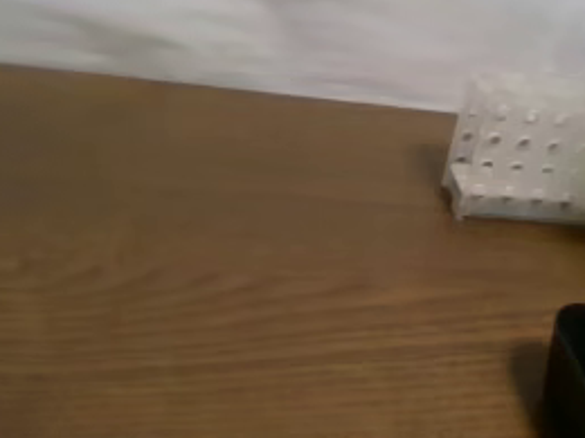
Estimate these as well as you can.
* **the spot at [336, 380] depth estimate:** 35.8 cm
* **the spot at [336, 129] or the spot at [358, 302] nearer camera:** the spot at [358, 302]
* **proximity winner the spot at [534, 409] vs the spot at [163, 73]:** the spot at [534, 409]
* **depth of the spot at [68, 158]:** 50.6 cm
